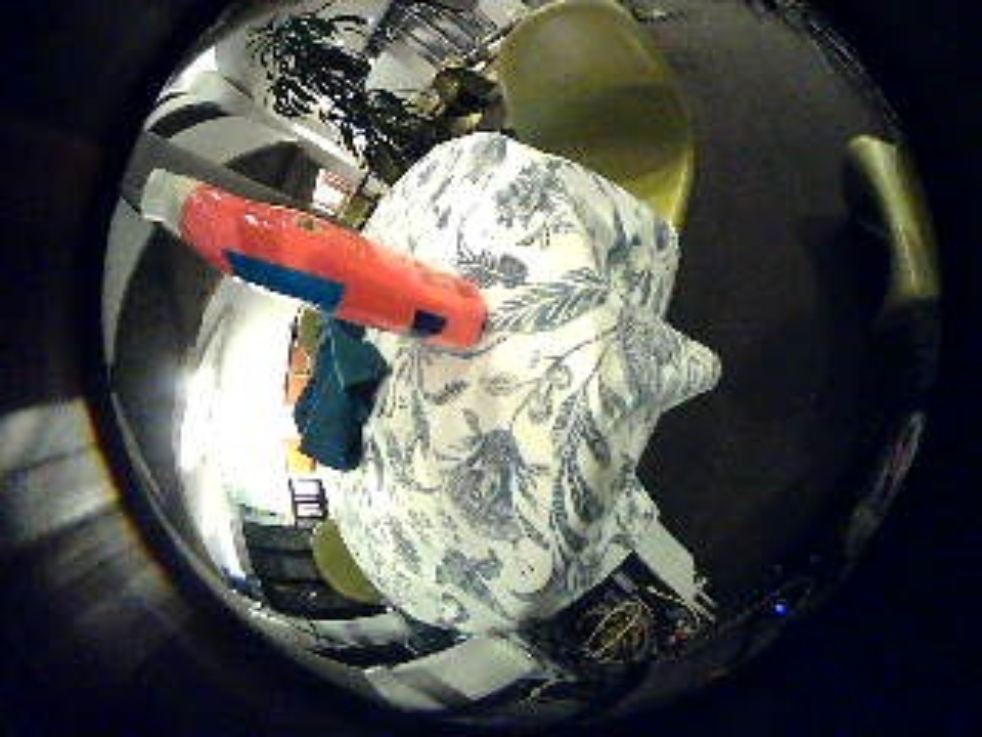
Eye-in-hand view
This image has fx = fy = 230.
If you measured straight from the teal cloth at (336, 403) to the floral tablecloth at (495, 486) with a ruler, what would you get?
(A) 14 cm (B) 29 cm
B
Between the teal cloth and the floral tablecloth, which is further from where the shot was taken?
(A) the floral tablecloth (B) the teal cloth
B
